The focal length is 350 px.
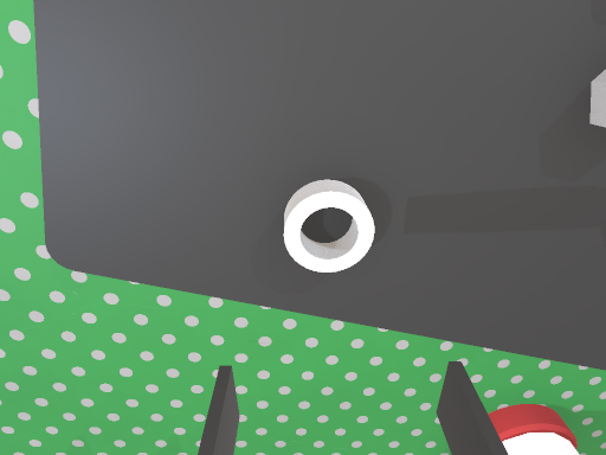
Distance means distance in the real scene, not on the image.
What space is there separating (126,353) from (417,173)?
0.230 m

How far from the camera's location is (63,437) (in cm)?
28.7

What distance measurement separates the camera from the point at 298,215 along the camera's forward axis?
18.6 cm

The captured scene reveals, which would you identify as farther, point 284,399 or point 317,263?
point 284,399

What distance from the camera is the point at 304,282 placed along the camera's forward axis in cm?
22.9

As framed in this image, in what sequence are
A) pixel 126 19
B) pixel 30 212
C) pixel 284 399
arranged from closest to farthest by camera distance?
pixel 126 19, pixel 30 212, pixel 284 399

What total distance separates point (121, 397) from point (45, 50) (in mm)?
238

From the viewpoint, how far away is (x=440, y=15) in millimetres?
165

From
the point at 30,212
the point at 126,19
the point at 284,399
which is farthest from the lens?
the point at 284,399

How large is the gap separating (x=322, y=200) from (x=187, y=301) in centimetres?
11.7

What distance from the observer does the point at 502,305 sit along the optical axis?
245 millimetres

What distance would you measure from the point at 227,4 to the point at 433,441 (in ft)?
1.180

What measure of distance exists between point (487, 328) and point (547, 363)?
0.068 metres

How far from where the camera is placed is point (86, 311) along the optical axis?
0.232m

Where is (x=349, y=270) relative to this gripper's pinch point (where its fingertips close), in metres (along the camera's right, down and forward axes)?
(0.019, -0.022, 0.119)

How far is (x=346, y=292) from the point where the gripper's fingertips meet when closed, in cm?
12.8

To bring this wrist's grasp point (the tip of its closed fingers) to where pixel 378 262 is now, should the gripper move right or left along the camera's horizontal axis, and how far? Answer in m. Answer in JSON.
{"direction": "right", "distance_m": 0.037}

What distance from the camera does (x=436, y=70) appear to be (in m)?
0.175

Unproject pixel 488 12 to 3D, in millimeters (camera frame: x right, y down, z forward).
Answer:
(87, -101, 165)

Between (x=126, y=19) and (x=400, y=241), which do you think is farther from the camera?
(x=400, y=241)

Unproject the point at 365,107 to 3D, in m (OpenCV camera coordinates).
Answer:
(0.032, -0.062, 0.182)

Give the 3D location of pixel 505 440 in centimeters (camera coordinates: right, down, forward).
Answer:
(16.2, 16.9, 28.1)

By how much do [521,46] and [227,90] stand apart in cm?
14.6

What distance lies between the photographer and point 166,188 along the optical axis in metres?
0.196

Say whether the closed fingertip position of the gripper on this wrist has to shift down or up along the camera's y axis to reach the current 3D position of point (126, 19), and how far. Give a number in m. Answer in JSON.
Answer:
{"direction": "up", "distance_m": 0.144}

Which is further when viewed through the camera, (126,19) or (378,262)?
(378,262)

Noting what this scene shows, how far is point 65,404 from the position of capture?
10.62 inches
